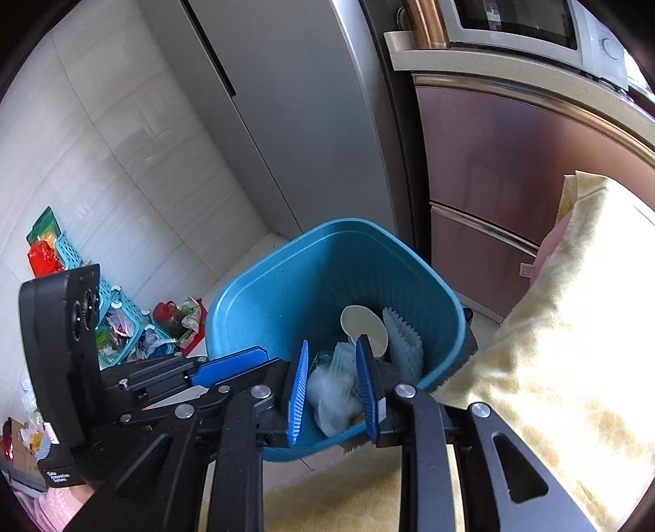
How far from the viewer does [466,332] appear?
153mm

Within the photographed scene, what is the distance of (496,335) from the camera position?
11.8 cm

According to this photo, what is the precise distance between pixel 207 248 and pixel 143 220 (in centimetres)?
39.6

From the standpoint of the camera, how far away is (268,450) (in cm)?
13.8

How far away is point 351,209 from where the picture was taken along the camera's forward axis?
67.2 centimetres

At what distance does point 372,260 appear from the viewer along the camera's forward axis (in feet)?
0.854

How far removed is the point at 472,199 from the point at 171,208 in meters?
1.212

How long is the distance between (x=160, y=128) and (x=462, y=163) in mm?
1169

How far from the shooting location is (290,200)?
0.903 meters

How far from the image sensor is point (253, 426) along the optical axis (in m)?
0.062

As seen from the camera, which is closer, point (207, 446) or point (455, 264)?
point (207, 446)

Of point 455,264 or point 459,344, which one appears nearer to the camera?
point 459,344

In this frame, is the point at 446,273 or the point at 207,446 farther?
the point at 446,273

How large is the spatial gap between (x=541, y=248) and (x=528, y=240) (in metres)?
0.207

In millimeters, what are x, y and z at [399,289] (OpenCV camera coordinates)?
(70, 6, 247)

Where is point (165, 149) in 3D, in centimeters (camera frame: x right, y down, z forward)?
(-74.4, -60.7, 83.7)

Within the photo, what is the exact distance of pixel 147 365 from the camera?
13.9cm

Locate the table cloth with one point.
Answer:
(553, 348)
